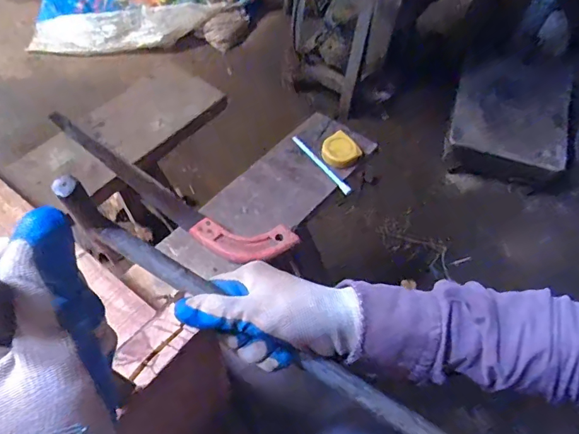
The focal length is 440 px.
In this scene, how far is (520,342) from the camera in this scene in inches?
13.82

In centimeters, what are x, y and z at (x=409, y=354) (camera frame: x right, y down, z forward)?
(9.8, 11.5, 35.7)

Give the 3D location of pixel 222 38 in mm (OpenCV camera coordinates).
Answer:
(-236, -613, 1568)

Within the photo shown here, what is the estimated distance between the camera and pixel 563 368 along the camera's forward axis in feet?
1.122

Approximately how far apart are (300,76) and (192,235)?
3.311 ft

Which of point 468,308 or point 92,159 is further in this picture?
point 92,159

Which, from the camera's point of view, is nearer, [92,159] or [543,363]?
[543,363]

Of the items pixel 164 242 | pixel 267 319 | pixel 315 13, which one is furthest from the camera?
pixel 315 13

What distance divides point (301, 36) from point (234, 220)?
0.900m

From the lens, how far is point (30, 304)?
15.3 centimetres

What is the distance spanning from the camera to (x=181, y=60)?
1.600m

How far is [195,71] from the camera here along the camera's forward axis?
1605 millimetres

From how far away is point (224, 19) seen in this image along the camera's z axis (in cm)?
169.1

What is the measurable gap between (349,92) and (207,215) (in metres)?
0.864

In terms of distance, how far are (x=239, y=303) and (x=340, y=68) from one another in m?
1.162

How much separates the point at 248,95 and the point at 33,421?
1537 mm

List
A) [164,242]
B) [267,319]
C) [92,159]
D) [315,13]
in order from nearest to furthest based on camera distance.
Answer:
[267,319]
[164,242]
[92,159]
[315,13]

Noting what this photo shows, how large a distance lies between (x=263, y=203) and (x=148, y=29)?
3.934 ft

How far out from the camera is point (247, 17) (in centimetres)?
169.3

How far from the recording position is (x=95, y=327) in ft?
0.575

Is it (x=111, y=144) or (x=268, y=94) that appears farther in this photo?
(x=268, y=94)

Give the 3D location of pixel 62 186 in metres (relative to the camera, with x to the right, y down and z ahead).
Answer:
(-0.180, -0.023, 0.340)

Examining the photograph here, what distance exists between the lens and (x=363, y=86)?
1.328 m
